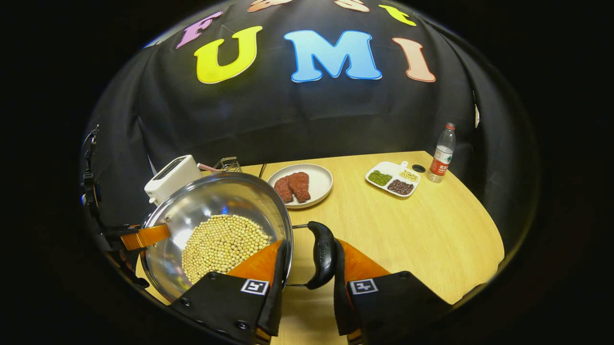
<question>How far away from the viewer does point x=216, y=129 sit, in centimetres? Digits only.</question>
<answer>55.6</answer>
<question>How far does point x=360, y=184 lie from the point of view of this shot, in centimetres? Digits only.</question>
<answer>45.1</answer>
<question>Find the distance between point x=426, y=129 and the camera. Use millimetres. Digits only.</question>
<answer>539</answer>
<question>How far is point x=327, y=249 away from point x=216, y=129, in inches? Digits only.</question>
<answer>26.8</answer>
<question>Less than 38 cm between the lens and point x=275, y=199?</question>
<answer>yes</answer>
